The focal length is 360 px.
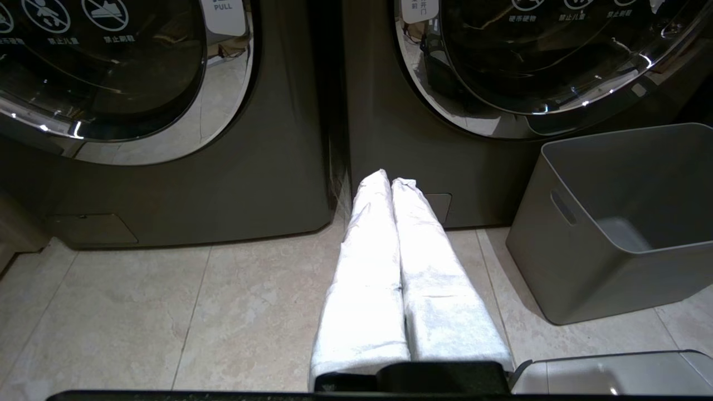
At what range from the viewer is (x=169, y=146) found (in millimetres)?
652

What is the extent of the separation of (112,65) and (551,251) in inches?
32.41

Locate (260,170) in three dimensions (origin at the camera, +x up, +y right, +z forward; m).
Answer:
(0.072, -0.196, 0.753)

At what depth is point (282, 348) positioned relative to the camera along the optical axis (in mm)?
764

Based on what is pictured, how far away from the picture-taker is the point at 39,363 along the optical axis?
76.7 cm

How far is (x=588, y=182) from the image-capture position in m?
0.815

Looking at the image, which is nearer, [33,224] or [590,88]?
[590,88]

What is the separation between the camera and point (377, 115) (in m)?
0.658

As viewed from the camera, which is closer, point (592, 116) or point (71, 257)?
point (592, 116)

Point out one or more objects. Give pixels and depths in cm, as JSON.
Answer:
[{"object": "basket", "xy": [584, 262], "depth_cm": 61.4}]

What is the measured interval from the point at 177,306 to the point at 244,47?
0.608 m

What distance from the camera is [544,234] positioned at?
0.718 m

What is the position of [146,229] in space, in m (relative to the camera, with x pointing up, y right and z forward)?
(-0.058, -0.494, 0.860)

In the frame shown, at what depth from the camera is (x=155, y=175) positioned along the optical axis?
73.1cm

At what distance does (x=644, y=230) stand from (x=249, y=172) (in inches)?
37.30

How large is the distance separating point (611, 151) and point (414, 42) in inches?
19.92

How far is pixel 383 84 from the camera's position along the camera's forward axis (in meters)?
0.611
